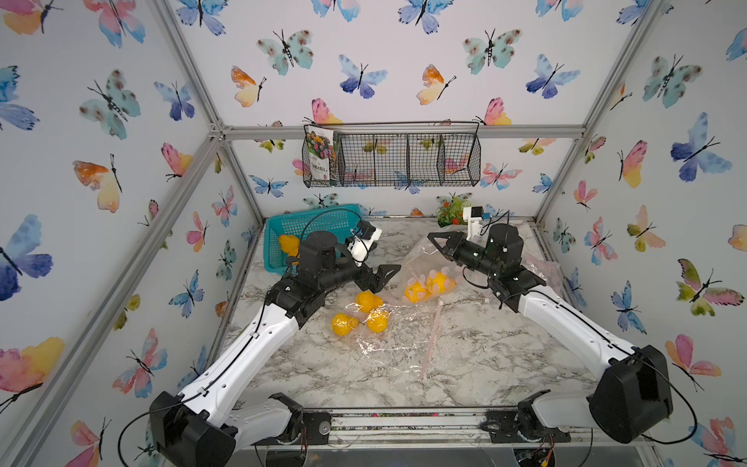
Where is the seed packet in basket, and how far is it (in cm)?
(320, 148), 90.8 cm
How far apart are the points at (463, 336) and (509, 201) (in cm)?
59.6
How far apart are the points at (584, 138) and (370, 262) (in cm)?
82.5
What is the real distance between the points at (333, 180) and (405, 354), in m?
0.583
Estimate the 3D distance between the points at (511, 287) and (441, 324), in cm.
40.2
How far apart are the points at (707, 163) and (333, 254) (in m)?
0.788
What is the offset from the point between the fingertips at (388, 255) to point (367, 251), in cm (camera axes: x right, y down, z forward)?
-5.0, -1.0, 1.5
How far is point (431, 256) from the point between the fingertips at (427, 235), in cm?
6.0
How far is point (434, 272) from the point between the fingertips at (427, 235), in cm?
11.9
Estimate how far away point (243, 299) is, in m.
0.997
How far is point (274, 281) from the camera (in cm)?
104.3
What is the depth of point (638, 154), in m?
0.774
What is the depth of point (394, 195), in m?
1.191
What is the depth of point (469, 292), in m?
1.013
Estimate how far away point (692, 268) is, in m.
0.634
